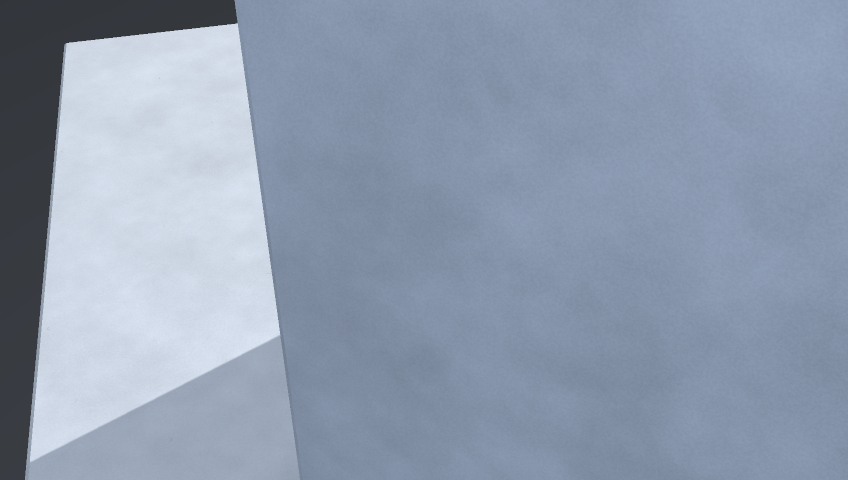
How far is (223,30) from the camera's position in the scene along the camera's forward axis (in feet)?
2.837

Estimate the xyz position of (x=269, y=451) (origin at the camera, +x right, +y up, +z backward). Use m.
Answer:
(-0.068, -0.093, -0.554)

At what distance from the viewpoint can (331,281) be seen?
0.412m

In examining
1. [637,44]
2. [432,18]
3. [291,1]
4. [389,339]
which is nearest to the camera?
[637,44]

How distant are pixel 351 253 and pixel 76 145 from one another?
0.407 meters

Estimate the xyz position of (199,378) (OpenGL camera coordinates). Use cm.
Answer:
(-10.5, -6.5, -59.2)

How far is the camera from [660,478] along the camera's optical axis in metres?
0.385

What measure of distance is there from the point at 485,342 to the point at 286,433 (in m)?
0.197

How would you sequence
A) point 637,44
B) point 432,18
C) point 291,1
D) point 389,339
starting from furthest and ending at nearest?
point 389,339 → point 291,1 → point 432,18 → point 637,44

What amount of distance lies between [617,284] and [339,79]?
98mm

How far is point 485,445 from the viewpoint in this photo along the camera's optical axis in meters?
0.419

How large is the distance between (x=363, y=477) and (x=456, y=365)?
8.4 centimetres

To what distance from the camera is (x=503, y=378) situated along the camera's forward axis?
1.298ft

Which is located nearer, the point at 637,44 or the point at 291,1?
the point at 637,44

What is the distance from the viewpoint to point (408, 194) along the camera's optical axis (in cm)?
37.1

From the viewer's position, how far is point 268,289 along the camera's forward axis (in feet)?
2.108

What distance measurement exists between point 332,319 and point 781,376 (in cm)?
15.2

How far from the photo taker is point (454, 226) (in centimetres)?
36.9

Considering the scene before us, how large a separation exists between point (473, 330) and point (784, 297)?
10.3cm

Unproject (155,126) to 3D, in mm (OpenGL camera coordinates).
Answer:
(-164, 69, -770)

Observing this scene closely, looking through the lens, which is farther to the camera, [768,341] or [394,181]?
[394,181]

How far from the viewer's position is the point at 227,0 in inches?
106.94
